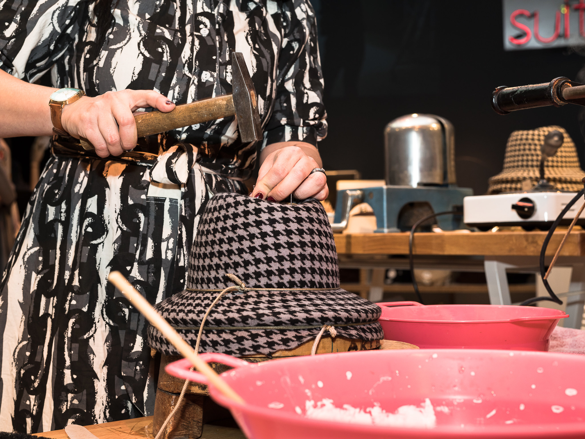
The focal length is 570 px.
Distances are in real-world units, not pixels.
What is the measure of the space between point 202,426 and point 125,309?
0.98 ft

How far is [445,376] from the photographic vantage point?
0.35 meters

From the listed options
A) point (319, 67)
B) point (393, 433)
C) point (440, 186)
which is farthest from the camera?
point (440, 186)

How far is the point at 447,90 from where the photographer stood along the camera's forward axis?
4511 mm

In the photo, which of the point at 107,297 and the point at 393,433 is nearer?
the point at 393,433

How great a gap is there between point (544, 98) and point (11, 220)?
327cm

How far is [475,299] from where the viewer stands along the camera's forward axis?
13.4ft

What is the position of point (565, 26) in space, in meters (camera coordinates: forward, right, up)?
(4.07, 1.96, 1.38)

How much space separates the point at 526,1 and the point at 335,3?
1.55m

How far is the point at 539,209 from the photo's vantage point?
1.49 meters

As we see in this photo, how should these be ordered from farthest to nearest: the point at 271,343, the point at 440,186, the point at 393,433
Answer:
the point at 440,186 → the point at 271,343 → the point at 393,433

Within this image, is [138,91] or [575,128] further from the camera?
[575,128]

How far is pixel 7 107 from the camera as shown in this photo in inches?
29.1

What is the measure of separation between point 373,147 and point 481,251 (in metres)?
3.37

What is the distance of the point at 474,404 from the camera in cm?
34

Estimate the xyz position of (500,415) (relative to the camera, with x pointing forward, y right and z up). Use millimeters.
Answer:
(333, 122, -115)

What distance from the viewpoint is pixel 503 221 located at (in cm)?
158

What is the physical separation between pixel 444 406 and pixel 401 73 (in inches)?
182

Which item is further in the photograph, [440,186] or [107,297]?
[440,186]

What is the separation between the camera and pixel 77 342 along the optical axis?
774 millimetres

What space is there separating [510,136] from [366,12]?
3093 mm

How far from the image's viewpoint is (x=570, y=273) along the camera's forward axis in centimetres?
168

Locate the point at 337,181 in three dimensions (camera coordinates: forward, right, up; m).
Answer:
(3.33, 0.26, 0.22)
